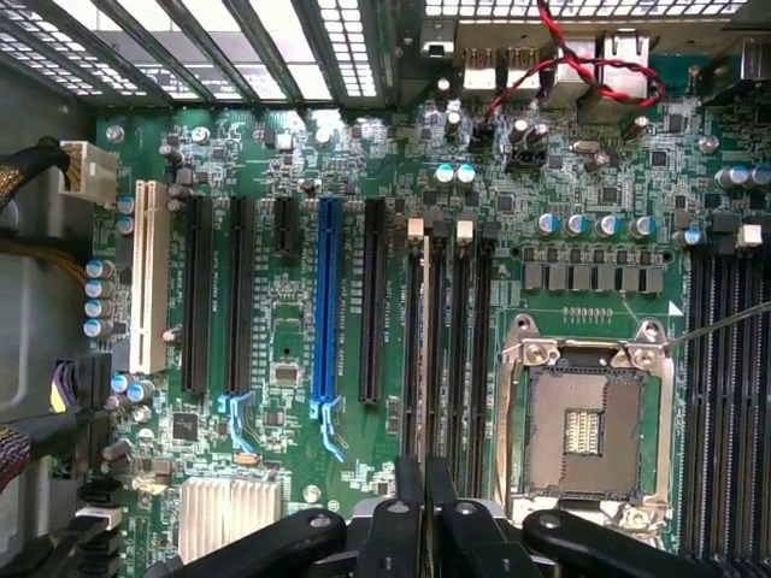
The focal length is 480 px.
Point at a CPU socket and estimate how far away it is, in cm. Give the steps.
Pixel: (586, 420)
Endpoints: (498, 425), (671, 431)
Size in the image = √((671 - 498)² + (431 - 425)²) = 173 px
Physical size ≈ 7.6 cm
Distance = focal length × physical size / size in the image = 480 × 7.6 / 173 = 21.1 cm
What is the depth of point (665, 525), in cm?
20.5
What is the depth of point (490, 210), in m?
0.21
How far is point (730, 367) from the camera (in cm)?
20.2
